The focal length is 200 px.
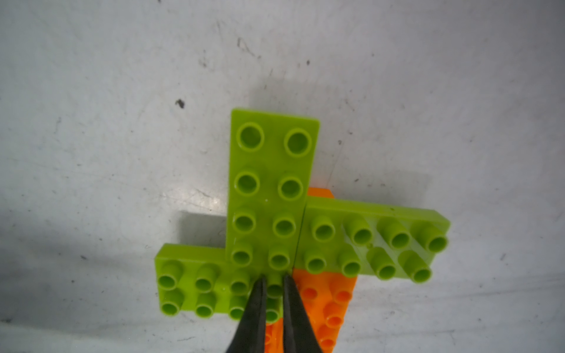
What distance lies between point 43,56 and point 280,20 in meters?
0.095

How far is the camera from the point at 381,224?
8.4 cm

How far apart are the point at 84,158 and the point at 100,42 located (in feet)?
0.158

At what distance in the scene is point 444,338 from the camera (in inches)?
5.58

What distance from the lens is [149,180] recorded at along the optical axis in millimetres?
97

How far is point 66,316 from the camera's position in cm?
12.5

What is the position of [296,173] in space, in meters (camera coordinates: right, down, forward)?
(0.008, -0.001, 0.076)

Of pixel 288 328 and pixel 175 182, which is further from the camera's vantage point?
pixel 175 182

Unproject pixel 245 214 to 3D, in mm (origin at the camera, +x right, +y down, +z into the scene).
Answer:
(-12, 14, 77)

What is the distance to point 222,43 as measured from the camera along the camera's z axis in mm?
79

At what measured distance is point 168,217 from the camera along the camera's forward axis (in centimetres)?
10.4

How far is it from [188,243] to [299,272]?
6.2 centimetres

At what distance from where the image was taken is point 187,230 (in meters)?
0.107

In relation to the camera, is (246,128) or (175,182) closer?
(246,128)

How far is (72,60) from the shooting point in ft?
0.259

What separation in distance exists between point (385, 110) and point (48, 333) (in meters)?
0.238

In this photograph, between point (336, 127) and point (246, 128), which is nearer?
point (246, 128)
